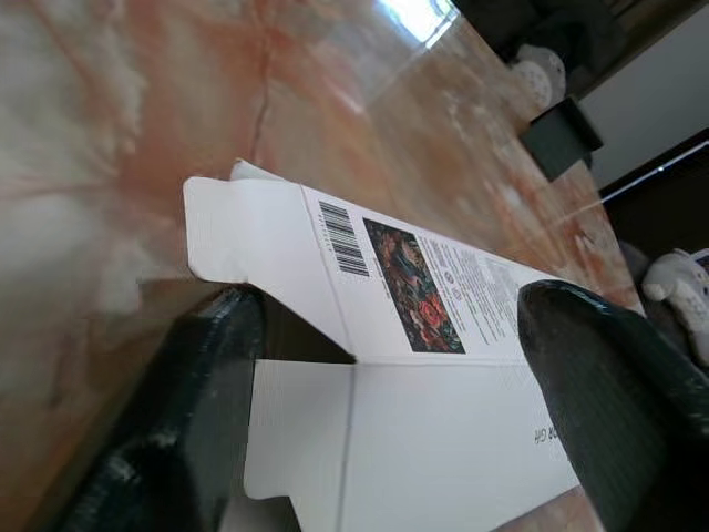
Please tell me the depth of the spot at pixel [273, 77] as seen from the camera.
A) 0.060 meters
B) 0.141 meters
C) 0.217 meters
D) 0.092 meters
C
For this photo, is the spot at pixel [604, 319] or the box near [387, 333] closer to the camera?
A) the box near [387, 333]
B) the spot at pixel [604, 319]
B
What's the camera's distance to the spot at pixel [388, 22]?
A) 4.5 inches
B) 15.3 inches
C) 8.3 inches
B
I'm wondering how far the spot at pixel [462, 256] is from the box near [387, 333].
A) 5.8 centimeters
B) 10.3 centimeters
B
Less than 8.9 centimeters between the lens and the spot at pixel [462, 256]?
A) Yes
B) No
B
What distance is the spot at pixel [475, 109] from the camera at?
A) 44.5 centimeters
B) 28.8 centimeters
A
